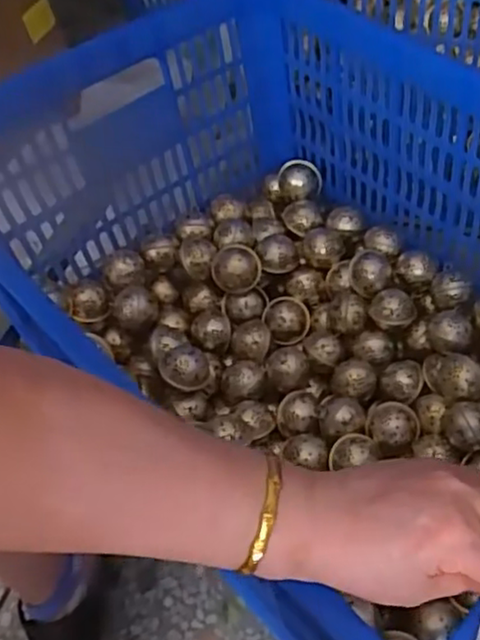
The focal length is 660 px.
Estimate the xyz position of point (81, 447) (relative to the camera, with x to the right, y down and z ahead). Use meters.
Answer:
(-0.060, 0.050, 0.271)

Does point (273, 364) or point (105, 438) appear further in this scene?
point (273, 364)

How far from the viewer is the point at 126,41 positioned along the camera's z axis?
76.6cm

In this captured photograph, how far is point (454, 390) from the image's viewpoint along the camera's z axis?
0.71 meters

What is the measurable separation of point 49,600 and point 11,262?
0.38 metres

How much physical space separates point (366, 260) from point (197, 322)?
238mm

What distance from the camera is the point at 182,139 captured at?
2.961 ft

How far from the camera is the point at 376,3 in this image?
2.961ft

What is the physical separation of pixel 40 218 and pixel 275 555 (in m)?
0.60

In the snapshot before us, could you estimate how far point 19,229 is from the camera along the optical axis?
0.81 metres

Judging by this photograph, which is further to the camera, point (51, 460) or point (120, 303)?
point (120, 303)

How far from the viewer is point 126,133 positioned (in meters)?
0.84

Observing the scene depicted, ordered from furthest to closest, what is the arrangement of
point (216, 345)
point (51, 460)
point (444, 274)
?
point (216, 345) > point (444, 274) > point (51, 460)

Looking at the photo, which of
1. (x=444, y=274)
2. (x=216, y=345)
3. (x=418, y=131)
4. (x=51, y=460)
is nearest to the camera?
(x=51, y=460)

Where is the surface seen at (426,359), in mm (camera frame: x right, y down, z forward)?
(233, 50, 787)

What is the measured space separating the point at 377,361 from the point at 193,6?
1.568 ft

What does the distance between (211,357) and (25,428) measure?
0.60 meters

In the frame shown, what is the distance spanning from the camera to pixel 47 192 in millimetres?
815

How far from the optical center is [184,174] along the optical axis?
3.028 feet

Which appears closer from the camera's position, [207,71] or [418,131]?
[418,131]

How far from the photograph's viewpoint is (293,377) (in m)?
0.80

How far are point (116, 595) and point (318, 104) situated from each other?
681 millimetres

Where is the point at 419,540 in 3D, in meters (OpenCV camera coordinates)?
(0.082, 0.100, 0.286)
